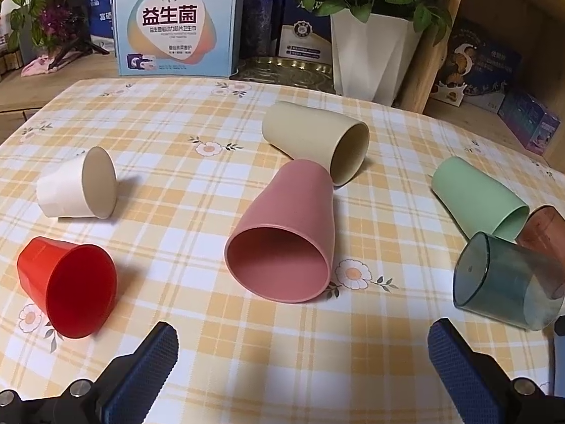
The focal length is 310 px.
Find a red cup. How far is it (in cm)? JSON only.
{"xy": [71, 281], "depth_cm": 15.9}
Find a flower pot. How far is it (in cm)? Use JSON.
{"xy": [372, 53], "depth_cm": 43.9}
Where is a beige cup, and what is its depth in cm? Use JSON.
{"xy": [332, 139], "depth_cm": 27.5}
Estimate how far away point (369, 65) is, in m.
0.46
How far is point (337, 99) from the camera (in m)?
0.49
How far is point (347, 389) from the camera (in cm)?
18.7
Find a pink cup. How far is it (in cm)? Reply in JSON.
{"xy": [279, 251], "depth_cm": 23.9}
